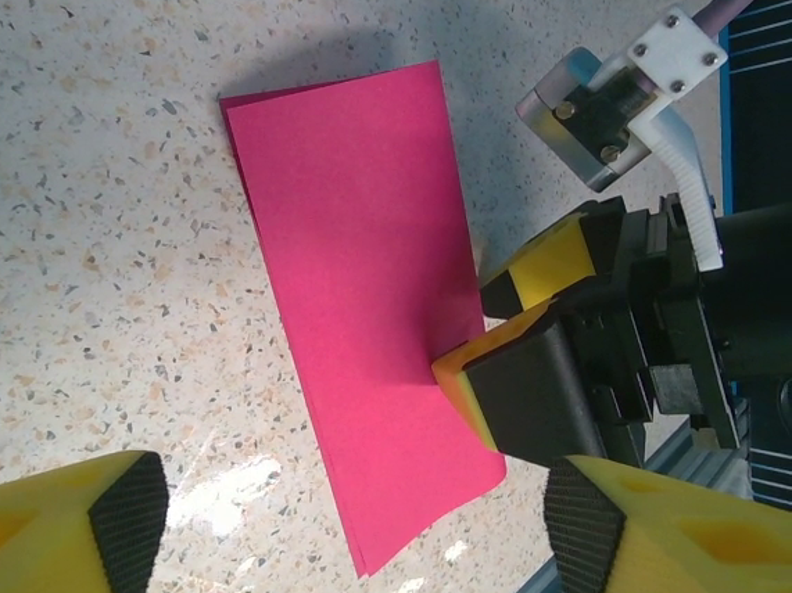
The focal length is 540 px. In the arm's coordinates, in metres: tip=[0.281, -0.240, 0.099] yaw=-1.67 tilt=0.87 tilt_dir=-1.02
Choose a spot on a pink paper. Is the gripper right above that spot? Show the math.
Pink paper: at (346, 162)
Where the gripper would land: (148, 397)
Gap right in the picture ≈ 0.064 m
Gap up in the picture ≈ 0.076 m
Picture right, in the arm's axes = (cos(yaw), sin(yaw)) = (cos(-1.67), sin(-1.67)) = (-0.099, -0.995)
Picture up, in the arm's axes = (-sin(yaw), cos(yaw)) = (0.995, -0.099)
Move = gap right * picture right + gap up * picture up = 0.064 * (-0.099, -0.995) + 0.076 * (0.995, -0.099) = (0.069, -0.071) m
Target = tip + move = (0.281, -0.240) + (0.069, -0.071) = (0.350, -0.311) m
Distance to move = sqrt(0.069^2 + (-0.071)^2) = 0.099 m
Lined up (within 0.02 m)? 0.099 >= 0.02, so no
